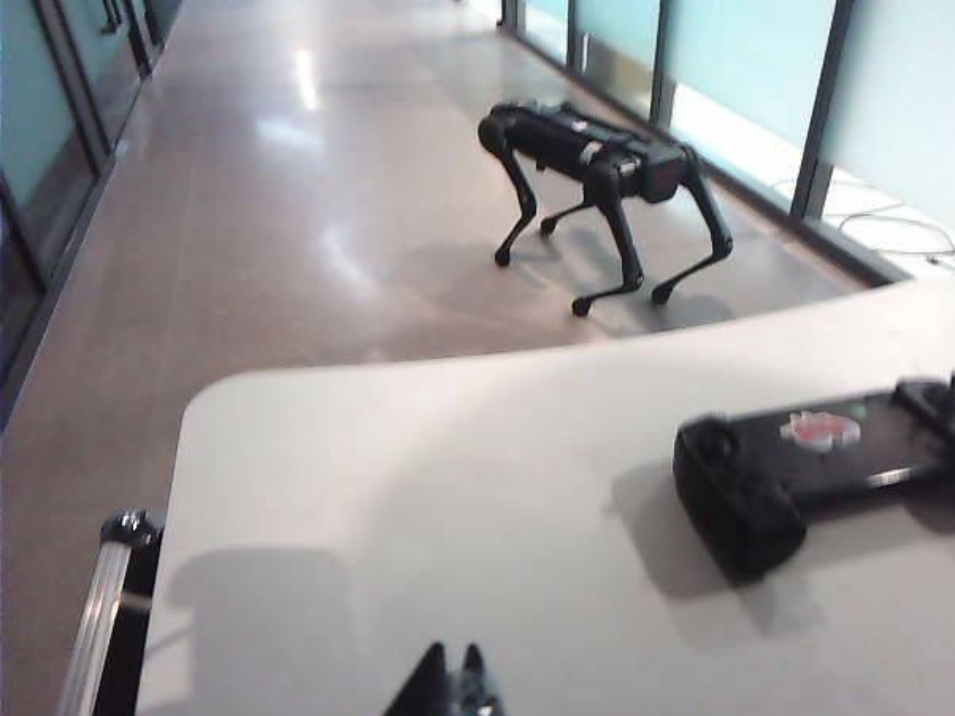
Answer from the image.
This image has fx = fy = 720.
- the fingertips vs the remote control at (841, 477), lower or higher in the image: lower
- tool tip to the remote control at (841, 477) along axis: 29 centimetres
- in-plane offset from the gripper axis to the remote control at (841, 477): right: 20 centimetres / down: 18 centimetres
